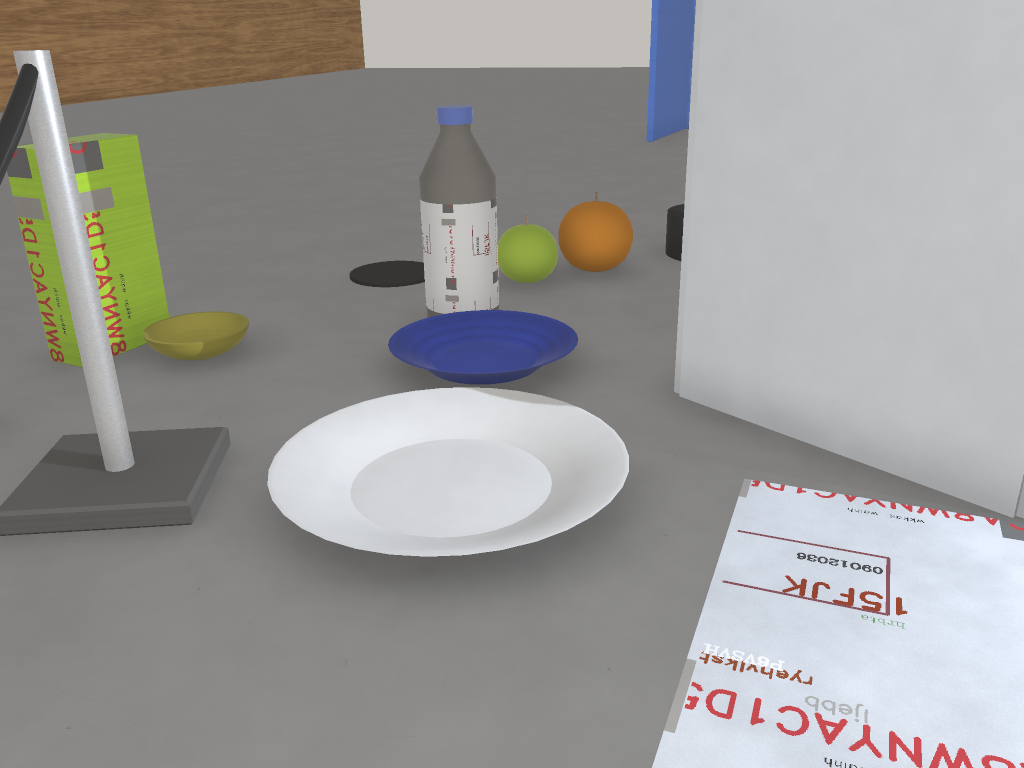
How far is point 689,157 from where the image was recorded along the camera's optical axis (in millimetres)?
571

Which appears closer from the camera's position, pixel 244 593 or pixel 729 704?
pixel 729 704

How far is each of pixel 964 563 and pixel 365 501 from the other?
31.1 centimetres

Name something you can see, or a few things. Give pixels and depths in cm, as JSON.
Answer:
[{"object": "coaster", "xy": [389, 274], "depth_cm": 93.0}, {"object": "bottle", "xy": [459, 219], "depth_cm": 73.1}]

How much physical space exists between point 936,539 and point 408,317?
0.494m

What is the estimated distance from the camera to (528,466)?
525 mm

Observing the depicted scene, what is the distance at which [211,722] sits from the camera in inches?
13.50

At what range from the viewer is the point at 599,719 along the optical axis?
1.117 feet

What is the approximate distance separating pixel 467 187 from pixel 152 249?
0.893 ft

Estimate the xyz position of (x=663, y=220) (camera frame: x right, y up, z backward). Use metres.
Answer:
(0.202, 0.218, -1.170)

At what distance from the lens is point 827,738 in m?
0.329

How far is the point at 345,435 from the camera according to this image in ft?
1.793

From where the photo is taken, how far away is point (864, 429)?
20.59 inches

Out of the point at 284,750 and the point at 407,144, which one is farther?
the point at 407,144

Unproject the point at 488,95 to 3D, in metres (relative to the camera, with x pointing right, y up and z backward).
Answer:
(-0.084, 1.035, -3.151)

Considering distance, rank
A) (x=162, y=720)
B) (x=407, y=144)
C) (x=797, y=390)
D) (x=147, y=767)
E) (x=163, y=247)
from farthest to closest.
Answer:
(x=407, y=144), (x=163, y=247), (x=797, y=390), (x=162, y=720), (x=147, y=767)

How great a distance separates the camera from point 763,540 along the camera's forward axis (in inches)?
17.86

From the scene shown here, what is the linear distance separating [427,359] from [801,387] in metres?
0.286
